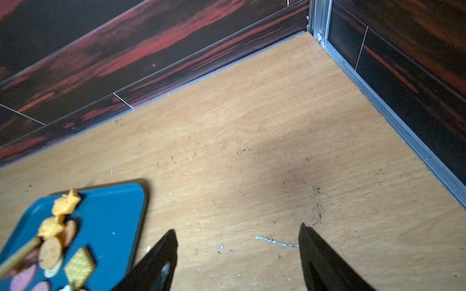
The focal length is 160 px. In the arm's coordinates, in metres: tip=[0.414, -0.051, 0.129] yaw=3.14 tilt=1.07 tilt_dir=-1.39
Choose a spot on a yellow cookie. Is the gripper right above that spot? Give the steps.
Yellow cookie: at (65, 203)
Going straight down, the gripper lands at: (267, 248)
Gap right in the picture ≈ -0.356 m
Gap up in the picture ≈ 0.065 m
Picture right, in the arm's axes = (cos(yaw), sin(yaw)) = (cos(3.14), sin(3.14)) = (-1.000, 0.002)
Picture up, in the arm's axes = (-sin(yaw), cos(yaw)) = (-0.002, -1.000)
Move = gap right × picture right + gap up × picture up = -0.356 × (-1.000, 0.002) + 0.065 × (-0.002, -1.000) = (0.356, -0.066) m
Target = tip + move = (0.414, -0.051) + (0.356, -0.066) = (0.770, -0.117) m
Length of the move = √(0.356² + (-0.066)²) = 0.362 m
Lined up (within 0.02 m)? 0.362 ≥ 0.02, so no
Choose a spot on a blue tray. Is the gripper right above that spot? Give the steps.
Blue tray: at (109, 213)
Going straight down, the gripper lands at: (267, 248)
Gap right in the picture ≈ -0.264 m
Gap up in the picture ≈ 0.049 m
Picture right, in the arm's axes = (cos(yaw), sin(yaw)) = (cos(3.14), sin(3.14)) = (-1.000, 0.002)
Picture up, in the arm's axes = (-sin(yaw), cos(yaw)) = (-0.002, -1.000)
Move = gap right × picture right + gap up × picture up = -0.264 × (-1.000, 0.002) + 0.049 × (-0.002, -1.000) = (0.264, -0.050) m
Target = tip + move = (0.414, -0.051) + (0.264, -0.050) = (0.678, -0.101) m
Length of the move = √(0.264² + (-0.050)²) = 0.269 m
Lined up (within 0.02 m)? 0.269 ≥ 0.02, so no
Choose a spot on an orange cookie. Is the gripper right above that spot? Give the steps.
Orange cookie: at (67, 235)
Going straight down, the gripper lands at: (267, 248)
Gap right in the picture ≈ -0.330 m
Gap up in the picture ≈ 0.017 m
Picture right, in the arm's axes = (cos(yaw), sin(yaw)) = (cos(3.14), sin(3.14)) = (-1.000, 0.002)
Picture up, in the arm's axes = (-sin(yaw), cos(yaw)) = (-0.002, -1.000)
Move = gap right × picture right + gap up × picture up = -0.330 × (-1.000, 0.002) + 0.017 × (-0.002, -1.000) = (0.330, -0.018) m
Target = tip + move = (0.414, -0.051) + (0.330, -0.018) = (0.744, -0.069) m
Length of the move = √(0.330² + (-0.018)²) = 0.330 m
Lined up (within 0.02 m)? 0.330 ≥ 0.02, so no
